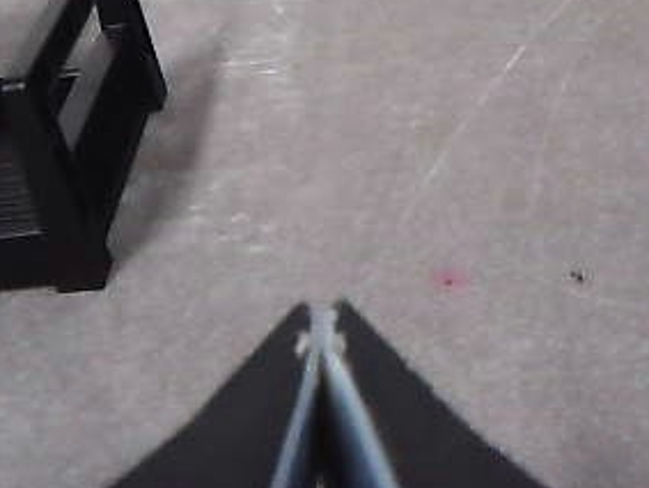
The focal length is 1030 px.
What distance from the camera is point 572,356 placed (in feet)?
0.92

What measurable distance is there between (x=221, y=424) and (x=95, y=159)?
268mm

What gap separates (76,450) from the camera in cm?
28.7

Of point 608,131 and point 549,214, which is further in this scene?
point 608,131

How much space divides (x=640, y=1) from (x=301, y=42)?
141 millimetres

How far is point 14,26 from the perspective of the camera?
1.643ft

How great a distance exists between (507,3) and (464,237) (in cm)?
15.1

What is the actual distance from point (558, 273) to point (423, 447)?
0.719ft

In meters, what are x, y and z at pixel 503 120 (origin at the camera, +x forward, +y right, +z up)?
(0.367, 0.064, 0.044)

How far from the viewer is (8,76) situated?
292 mm

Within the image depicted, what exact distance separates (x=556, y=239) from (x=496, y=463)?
0.757 ft

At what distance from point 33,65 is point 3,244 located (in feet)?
0.22

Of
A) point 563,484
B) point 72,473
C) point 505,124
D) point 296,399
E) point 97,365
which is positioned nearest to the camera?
point 296,399

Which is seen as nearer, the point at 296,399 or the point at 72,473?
the point at 296,399

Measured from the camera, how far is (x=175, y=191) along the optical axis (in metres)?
0.37

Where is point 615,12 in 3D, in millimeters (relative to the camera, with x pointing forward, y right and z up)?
(409, 117, 93)

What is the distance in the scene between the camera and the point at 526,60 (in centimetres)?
39.4

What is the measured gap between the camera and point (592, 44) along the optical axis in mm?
394

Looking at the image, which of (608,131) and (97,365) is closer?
(97,365)

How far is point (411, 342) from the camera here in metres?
0.29

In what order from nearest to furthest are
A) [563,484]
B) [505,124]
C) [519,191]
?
1. [563,484]
2. [519,191]
3. [505,124]

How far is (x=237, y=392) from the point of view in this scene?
104mm

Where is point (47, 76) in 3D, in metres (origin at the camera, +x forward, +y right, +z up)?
(0.304, -0.082, 0.050)
